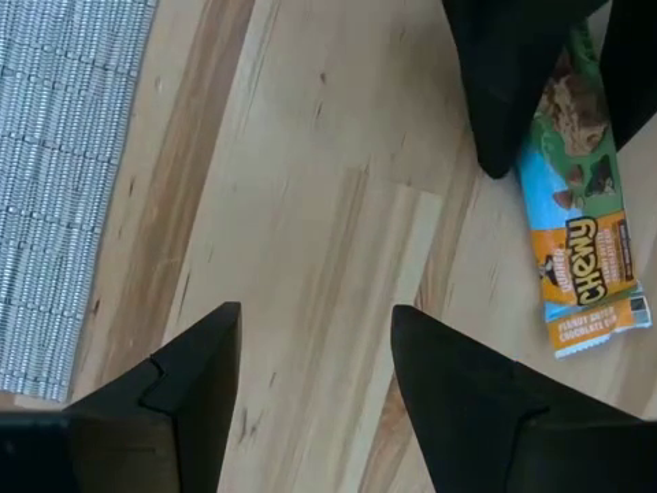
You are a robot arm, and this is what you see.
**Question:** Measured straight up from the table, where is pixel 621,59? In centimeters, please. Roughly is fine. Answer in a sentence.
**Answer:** Its height is 2 cm.

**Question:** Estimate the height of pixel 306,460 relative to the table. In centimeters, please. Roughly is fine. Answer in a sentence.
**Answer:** It's 0 cm up.

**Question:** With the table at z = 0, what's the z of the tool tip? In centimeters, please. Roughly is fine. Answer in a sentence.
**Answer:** The drop is 6 cm.

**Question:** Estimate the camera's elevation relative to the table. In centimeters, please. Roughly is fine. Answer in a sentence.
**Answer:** The camera is at 16 cm.

